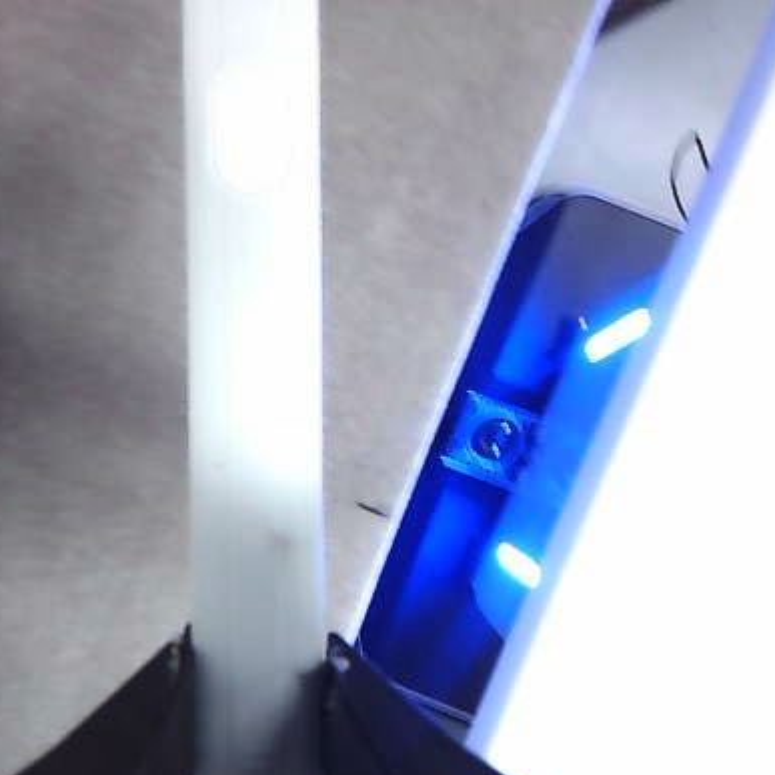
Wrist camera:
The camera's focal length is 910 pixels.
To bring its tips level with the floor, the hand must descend 13.7 cm.
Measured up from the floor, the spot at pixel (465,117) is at 0.0 cm.
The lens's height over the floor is 25.9 cm.
